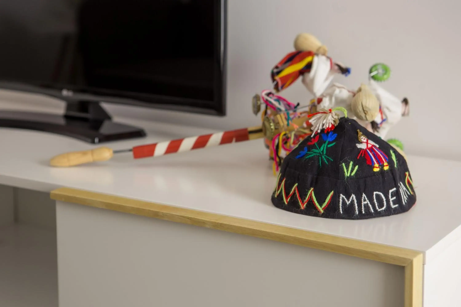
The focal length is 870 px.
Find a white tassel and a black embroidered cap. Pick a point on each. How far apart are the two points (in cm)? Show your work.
White tassel: pixel (325, 120), depth ≈ 104.8 cm
Black embroidered cap: pixel (344, 176), depth ≈ 102.5 cm
Offset in the image plane ≈ 7.0 cm
Depth offset = 104.8 - 102.5 = 2.3 cm
Total distance = √(offset in the image plane² + depth offset²) = √(7.0² + 2.3²) = 7.4 cm
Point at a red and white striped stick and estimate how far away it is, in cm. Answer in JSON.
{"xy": [158, 148], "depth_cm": 127.1}
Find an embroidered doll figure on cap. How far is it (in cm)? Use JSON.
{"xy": [372, 153], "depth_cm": 103.6}
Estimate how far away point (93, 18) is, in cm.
146.6
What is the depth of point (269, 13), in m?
1.453
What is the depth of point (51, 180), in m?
1.197
